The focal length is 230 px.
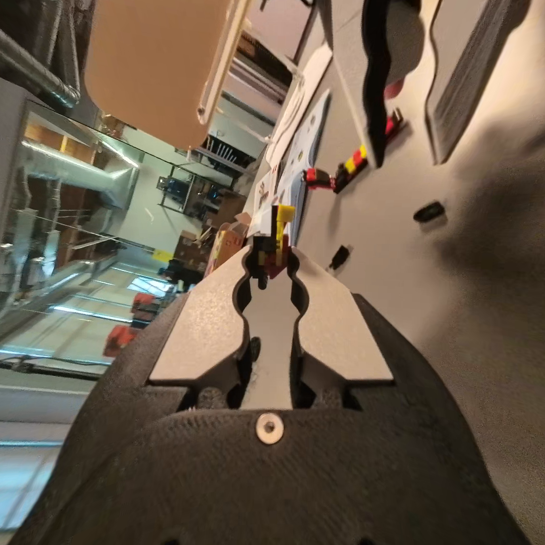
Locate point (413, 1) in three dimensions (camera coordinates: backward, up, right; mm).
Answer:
(-117, 139, 72)

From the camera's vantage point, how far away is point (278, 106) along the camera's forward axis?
151.82 inches

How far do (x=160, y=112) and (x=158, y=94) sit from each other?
0.028m

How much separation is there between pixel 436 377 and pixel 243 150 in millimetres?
5267

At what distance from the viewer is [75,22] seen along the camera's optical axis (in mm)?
2748

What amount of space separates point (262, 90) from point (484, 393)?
17.031 ft

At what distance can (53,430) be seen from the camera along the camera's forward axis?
2.551m

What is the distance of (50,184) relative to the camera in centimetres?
342.8

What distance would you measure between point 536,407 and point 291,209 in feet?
0.385

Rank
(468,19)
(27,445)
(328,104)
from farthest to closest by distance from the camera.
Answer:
(27,445)
(328,104)
(468,19)

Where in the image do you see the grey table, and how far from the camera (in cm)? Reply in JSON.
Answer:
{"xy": [442, 339], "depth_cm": 11.1}

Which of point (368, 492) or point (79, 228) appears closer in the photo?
point (368, 492)

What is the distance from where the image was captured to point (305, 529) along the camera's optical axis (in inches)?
1.49

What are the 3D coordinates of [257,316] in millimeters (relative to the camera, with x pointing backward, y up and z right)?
(-325, -62, -22)

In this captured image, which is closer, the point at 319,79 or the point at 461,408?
the point at 461,408

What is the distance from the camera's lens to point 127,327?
3.800 meters

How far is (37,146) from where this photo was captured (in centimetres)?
293.2

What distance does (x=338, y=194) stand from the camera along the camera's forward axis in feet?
0.768
